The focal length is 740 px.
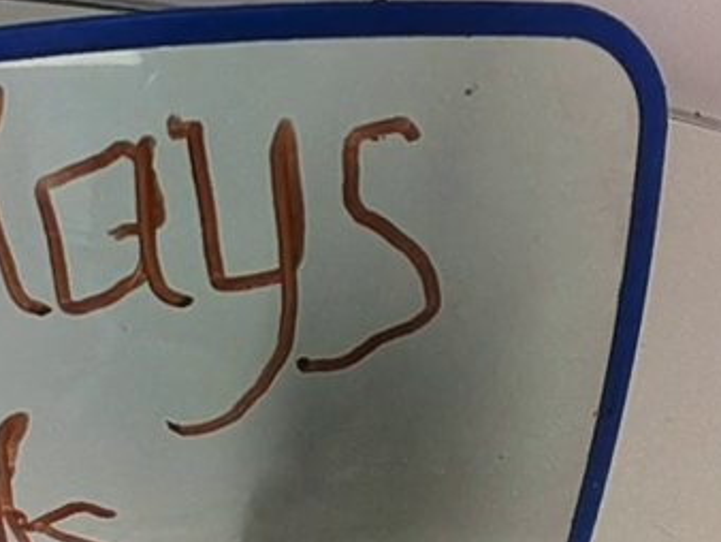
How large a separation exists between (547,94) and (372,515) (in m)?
0.088

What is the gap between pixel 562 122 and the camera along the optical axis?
0.118 meters

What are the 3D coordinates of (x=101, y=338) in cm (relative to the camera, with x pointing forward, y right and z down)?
(12.0, -4.4, 1.2)

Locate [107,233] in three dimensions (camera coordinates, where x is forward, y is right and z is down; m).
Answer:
(0.113, -0.041, -0.006)

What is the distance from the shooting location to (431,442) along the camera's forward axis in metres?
0.140

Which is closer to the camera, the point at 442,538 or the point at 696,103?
the point at 442,538

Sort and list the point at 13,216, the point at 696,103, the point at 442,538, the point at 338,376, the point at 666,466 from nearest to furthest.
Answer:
the point at 13,216, the point at 338,376, the point at 442,538, the point at 666,466, the point at 696,103

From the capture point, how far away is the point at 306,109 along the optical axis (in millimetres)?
111

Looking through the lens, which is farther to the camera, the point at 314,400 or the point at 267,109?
the point at 314,400

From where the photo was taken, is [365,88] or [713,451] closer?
[365,88]

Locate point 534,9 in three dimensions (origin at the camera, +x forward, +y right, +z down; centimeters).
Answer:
(11.1, 2.9, -4.1)

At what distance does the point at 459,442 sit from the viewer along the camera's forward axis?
14.1cm

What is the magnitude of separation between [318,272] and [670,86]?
43.4 cm

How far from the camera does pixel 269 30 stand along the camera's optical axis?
0.106 m

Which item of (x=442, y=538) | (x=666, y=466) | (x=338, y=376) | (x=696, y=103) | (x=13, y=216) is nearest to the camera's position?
(x=13, y=216)

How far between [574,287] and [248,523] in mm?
78

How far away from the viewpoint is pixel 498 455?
0.144m

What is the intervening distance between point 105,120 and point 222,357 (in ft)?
0.149

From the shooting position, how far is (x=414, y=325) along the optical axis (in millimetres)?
129

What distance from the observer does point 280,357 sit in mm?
127

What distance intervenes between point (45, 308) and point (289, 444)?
0.168 feet

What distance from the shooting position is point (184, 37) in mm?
104
